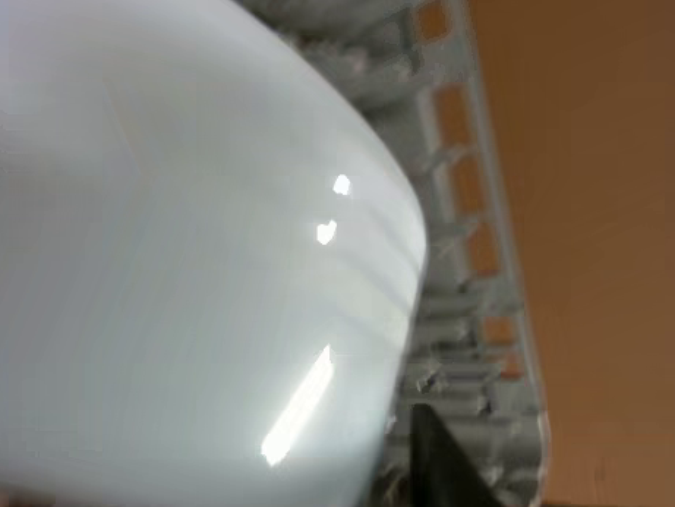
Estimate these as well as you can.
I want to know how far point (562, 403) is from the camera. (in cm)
51.5 cm.
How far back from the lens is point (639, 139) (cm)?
40.2 cm.
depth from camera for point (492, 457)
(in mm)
398 mm.
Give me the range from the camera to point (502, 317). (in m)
0.390 m.
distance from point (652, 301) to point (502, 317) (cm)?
17.4 cm.
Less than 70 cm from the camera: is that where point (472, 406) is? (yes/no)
Yes.
